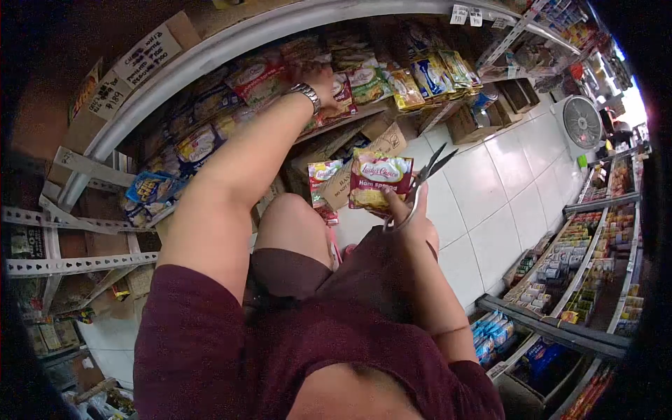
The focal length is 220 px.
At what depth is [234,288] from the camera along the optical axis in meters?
0.197

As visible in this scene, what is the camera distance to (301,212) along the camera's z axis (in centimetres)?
50.0

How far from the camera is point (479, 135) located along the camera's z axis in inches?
37.09

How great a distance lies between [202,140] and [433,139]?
1029 mm

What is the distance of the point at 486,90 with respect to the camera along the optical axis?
0.726 metres

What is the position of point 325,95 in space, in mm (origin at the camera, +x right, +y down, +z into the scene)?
(-8, -201, 352)

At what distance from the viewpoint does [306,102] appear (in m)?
0.300

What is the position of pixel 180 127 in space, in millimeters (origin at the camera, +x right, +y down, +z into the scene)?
(-328, -172, 363)

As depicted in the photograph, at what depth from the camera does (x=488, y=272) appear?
0.901m

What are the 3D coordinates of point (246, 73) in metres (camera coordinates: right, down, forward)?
(-0.170, -0.272, 0.354)

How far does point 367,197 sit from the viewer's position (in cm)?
38.3

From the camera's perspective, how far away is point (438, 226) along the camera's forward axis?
3.230 ft

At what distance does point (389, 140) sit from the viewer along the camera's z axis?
583mm
